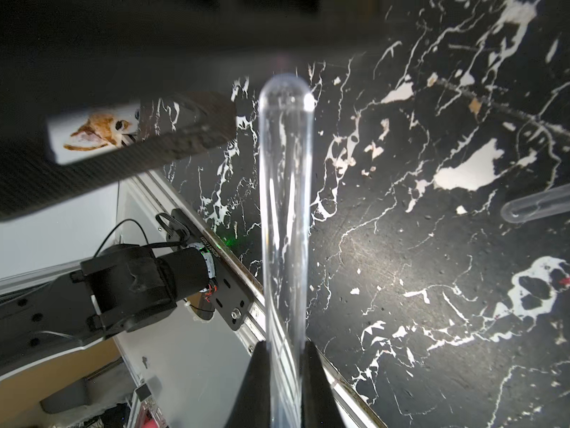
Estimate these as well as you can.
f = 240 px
| larger camera distance the point at (236,233) or the point at (145,292) | point at (236,233) |
| larger camera distance the point at (222,244) or the point at (418,255) | point at (222,244) |
| larger camera distance the point at (530,25) or the point at (462,379) | point at (462,379) |
| depth to the point at (363,212) (millimeters) | 213 |
